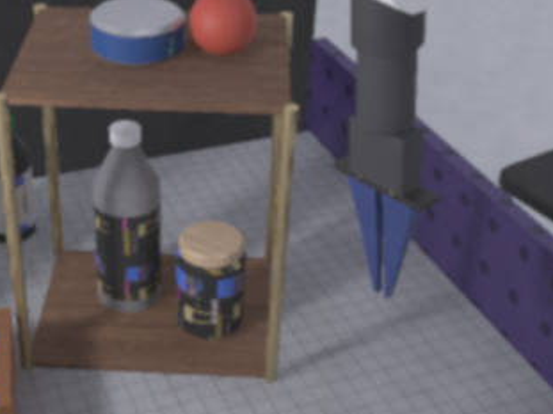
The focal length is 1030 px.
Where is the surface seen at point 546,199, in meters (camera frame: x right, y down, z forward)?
(0.444, -0.011, 1.743)

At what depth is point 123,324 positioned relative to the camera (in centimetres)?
106.8

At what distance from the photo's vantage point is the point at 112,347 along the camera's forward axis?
103.6 cm

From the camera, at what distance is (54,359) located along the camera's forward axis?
1015 millimetres

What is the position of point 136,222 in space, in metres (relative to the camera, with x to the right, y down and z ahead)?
(-0.141, 0.016, 1.026)

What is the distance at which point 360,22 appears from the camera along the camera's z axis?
730 mm

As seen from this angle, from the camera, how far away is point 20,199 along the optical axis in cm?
116.4

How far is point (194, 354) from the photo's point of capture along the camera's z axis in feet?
3.397

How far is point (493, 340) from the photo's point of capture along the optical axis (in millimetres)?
1096

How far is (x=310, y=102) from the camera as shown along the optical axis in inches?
56.56

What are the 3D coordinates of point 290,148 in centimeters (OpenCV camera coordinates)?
(1.2, -4.9, 87.4)

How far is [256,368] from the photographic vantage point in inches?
40.30
